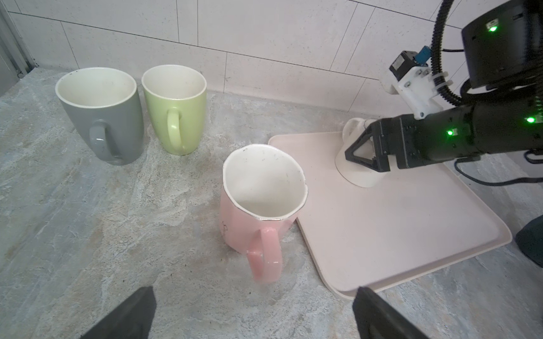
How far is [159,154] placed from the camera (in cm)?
32.1

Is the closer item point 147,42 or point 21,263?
point 21,263

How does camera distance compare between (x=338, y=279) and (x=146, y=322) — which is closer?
(x=146, y=322)

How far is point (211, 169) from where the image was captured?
32.7 centimetres

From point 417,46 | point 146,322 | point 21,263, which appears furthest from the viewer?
point 417,46

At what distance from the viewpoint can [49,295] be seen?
18.6cm

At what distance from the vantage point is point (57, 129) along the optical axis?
303 millimetres

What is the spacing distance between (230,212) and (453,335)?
12.00 inches

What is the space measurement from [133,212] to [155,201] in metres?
0.029

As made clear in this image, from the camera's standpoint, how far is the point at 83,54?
0.407m

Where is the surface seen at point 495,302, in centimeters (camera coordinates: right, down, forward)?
(30.4, 16.9, 31.0)

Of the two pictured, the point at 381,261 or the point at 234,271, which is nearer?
the point at 234,271

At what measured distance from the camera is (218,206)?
291mm

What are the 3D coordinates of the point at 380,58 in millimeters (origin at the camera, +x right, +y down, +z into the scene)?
(244, -235, 507)

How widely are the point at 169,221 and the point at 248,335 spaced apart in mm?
152

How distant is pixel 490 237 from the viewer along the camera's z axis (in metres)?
0.384

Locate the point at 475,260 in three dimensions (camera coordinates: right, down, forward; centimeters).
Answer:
(30.9, 12.9, 34.6)

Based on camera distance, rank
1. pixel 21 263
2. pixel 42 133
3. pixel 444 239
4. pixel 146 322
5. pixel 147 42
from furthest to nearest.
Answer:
pixel 147 42, pixel 444 239, pixel 42 133, pixel 21 263, pixel 146 322

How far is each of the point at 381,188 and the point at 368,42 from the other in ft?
0.985

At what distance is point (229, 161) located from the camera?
200 millimetres

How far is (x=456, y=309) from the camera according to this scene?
11.33 inches

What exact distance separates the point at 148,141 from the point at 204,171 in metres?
0.105

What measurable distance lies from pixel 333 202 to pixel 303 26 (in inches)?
13.23
